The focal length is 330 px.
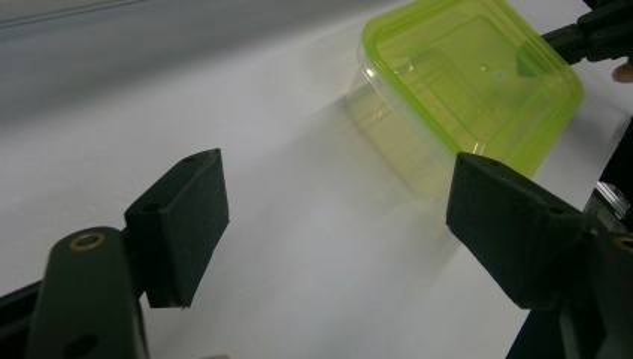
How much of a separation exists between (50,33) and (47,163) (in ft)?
0.215

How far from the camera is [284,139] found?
174 millimetres

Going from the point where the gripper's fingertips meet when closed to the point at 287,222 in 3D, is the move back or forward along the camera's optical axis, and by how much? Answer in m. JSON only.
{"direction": "forward", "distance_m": 0.048}

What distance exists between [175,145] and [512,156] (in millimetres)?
173

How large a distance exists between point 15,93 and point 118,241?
117 mm

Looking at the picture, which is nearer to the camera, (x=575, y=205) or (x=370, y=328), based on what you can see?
(x=370, y=328)

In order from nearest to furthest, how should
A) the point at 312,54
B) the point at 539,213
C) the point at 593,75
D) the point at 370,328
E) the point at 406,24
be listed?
the point at 539,213 → the point at 370,328 → the point at 406,24 → the point at 312,54 → the point at 593,75

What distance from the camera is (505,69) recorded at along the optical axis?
20.9cm

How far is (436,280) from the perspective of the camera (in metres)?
0.176

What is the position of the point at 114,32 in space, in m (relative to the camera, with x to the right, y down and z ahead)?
(-0.101, -0.074, 0.160)

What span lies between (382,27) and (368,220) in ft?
0.329

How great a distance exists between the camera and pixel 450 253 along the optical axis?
0.187m

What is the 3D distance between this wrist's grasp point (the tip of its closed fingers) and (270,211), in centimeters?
5.8

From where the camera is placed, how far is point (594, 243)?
0.069 m

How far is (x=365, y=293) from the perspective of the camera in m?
0.156

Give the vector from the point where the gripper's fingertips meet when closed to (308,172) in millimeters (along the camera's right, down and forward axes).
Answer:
(-9, 1, 64)

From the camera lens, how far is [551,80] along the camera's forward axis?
21.5cm

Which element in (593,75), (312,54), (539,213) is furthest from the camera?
(593,75)

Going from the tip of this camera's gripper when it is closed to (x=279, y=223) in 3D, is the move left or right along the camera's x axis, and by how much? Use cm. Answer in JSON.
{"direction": "left", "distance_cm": 2.2}

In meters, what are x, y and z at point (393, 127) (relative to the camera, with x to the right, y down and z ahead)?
(0.049, -0.033, 0.208)

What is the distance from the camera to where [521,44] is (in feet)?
0.726

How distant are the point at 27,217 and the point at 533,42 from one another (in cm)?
29.5

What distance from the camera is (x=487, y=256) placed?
0.088m

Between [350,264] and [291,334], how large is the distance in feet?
0.141

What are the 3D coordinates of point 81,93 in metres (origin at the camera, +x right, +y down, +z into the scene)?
(-0.105, -0.038, 0.143)

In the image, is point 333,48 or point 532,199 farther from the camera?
point 333,48
